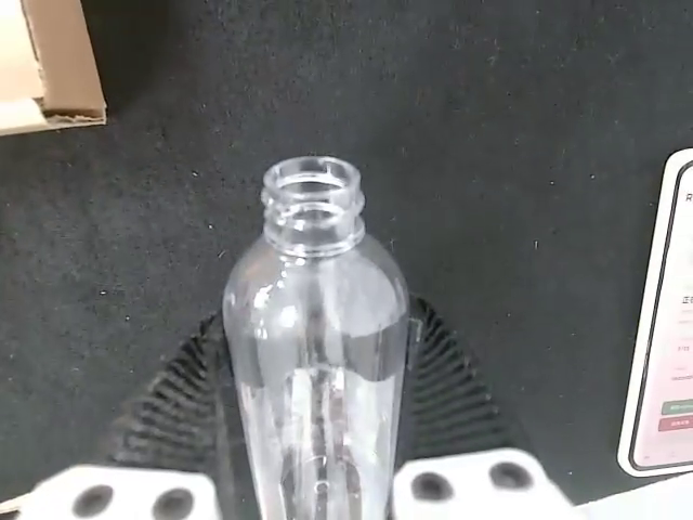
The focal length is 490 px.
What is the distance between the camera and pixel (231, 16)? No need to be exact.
0.17 m
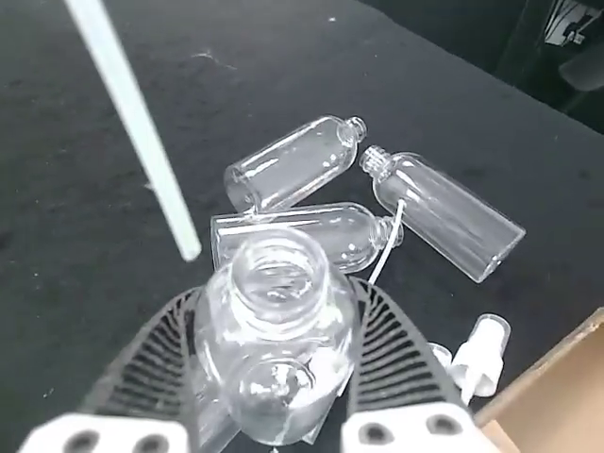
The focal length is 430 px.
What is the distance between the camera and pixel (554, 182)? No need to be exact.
0.31 m
